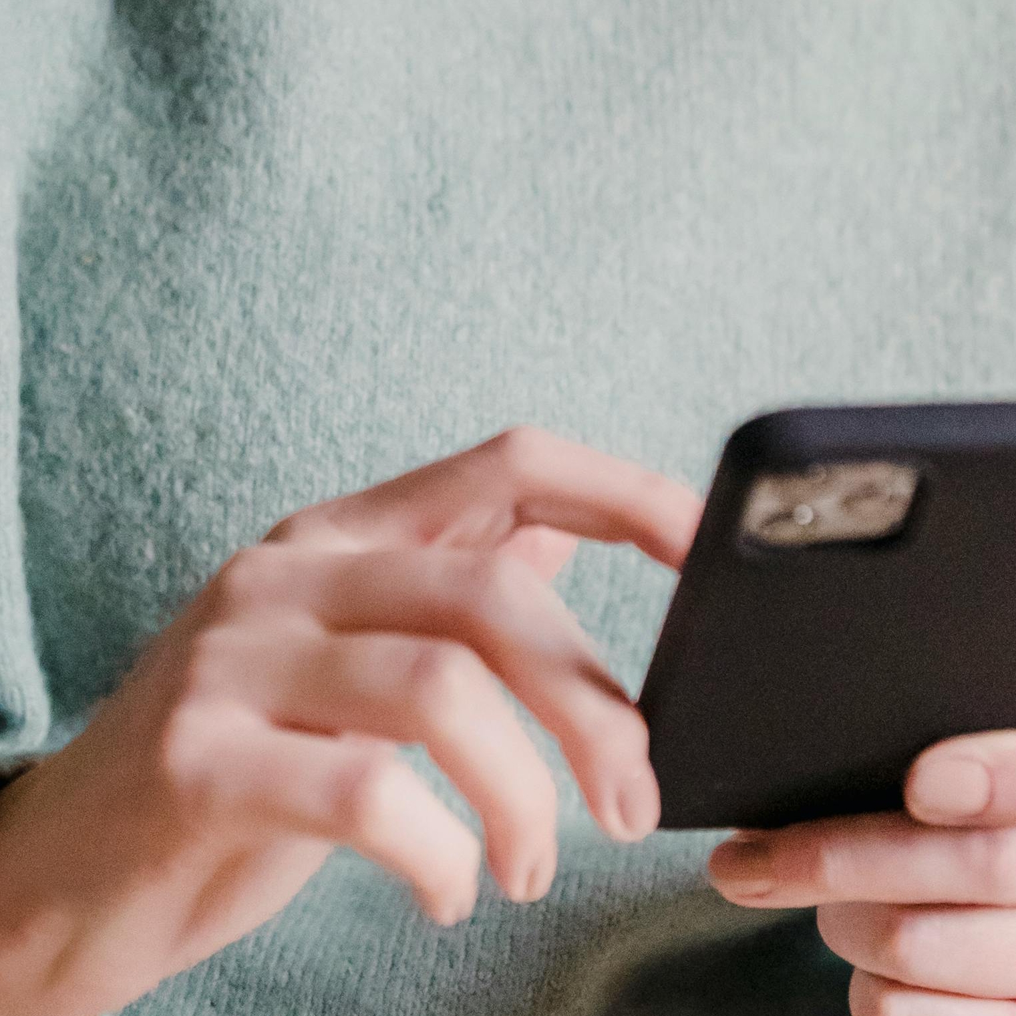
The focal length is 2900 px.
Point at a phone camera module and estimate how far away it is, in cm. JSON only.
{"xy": [829, 503], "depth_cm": 53.9}
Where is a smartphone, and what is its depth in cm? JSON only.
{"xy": [873, 600], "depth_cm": 56.2}
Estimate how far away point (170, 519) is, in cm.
76.7
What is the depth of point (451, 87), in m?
0.783
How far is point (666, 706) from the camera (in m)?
0.577
